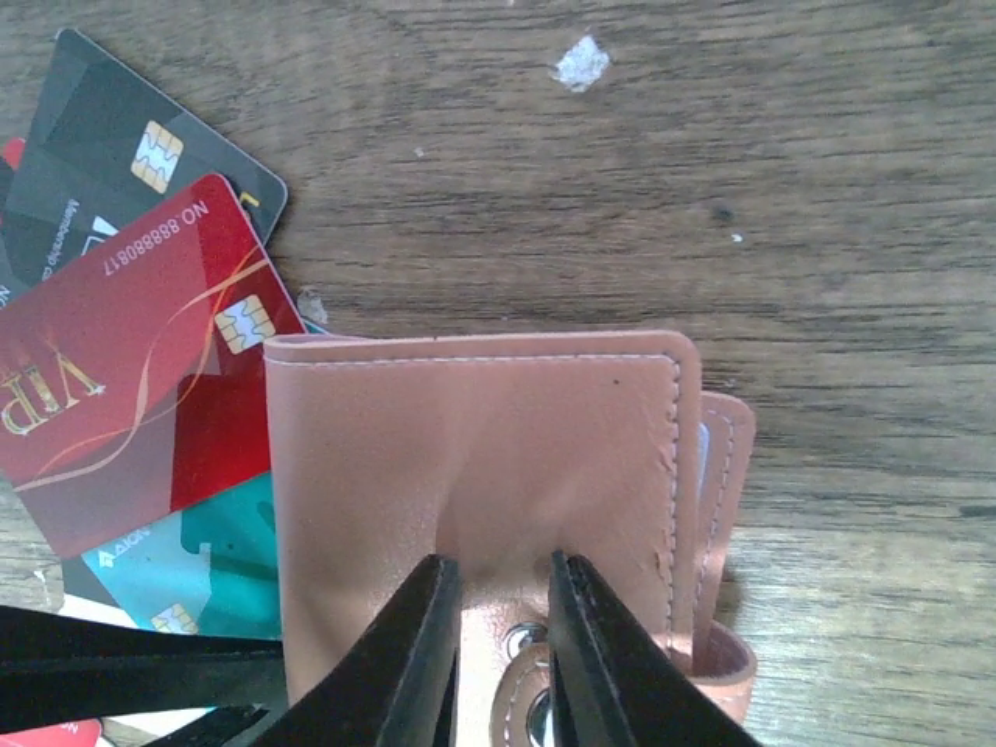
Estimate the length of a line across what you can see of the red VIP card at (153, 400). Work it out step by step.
Physical span ≈ 5.5 cm
Edges: (79, 258), (204, 498)
Span in pixels = √((204 - 79)² + (498 - 258)²) = 271 px
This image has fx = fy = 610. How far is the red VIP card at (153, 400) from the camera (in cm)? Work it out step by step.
Depth = focal length · physical span / span in pixels = 610 · 5.5 / 271 = 12.4 cm
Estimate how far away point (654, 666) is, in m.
0.061
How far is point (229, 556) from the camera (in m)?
0.131
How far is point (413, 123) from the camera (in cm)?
10.2
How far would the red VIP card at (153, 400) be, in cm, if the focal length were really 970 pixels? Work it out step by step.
Depth = focal length · physical span / span in pixels = 970 · 5.5 / 271 = 19.7 cm
